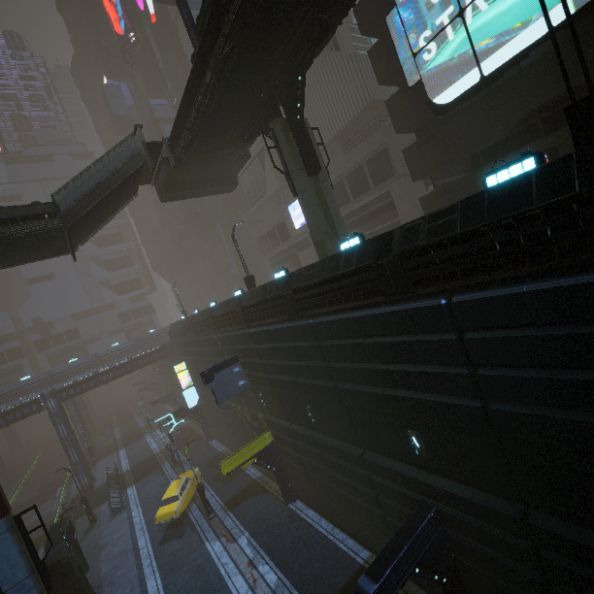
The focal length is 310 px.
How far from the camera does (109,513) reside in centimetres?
2823

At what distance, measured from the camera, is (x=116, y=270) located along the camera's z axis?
75.4m

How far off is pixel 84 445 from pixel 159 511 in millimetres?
33340

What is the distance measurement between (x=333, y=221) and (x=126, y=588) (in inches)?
972

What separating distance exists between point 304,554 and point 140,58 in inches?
2761

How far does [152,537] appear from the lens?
74.3 ft

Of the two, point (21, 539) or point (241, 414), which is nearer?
point (21, 539)

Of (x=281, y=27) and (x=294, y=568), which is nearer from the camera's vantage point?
(x=281, y=27)

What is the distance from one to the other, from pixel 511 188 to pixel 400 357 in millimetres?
5239

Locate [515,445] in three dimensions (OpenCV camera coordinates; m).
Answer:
(5.45, 3.71, 7.67)

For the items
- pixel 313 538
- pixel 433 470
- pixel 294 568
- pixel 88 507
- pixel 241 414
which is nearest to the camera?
pixel 433 470

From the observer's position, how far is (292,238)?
121 feet

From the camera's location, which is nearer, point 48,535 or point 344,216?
point 48,535

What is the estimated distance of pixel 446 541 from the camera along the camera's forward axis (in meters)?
10.3

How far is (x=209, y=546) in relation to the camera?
19597 mm

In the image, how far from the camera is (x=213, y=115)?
1609 cm

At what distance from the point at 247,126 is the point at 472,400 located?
17325 millimetres

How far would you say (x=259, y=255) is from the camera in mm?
50845

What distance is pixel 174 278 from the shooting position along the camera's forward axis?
73190mm

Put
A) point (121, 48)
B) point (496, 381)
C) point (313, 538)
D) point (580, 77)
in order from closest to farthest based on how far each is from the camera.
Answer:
point (496, 381)
point (580, 77)
point (313, 538)
point (121, 48)

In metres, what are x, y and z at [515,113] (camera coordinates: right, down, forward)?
(9.79, -8.22, 13.72)

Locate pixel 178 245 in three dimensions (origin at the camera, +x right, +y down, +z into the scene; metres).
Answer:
(-23.22, -10.18, 61.10)

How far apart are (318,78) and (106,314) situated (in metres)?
68.8
